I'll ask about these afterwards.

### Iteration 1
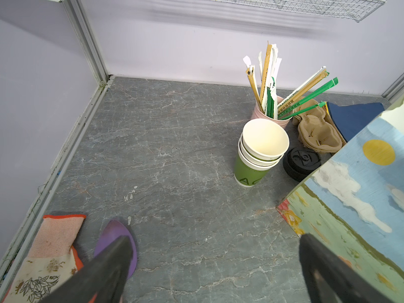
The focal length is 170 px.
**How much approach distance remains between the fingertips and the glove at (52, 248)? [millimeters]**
Estimated 134 mm.


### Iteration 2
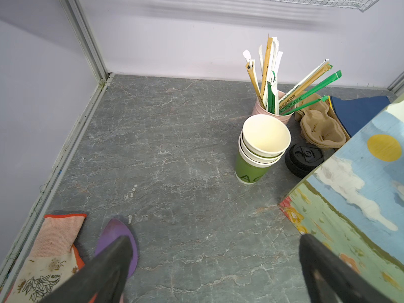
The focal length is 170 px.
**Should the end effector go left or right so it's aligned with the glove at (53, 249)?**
left

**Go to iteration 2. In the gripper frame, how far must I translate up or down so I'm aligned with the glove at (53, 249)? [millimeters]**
190 mm down in the tool frame.

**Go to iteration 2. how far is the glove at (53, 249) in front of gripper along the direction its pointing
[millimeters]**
134 mm in the pointing direction.

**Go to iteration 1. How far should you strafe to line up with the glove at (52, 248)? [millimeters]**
Roughly 274 mm to the left for the glove at (52, 248).

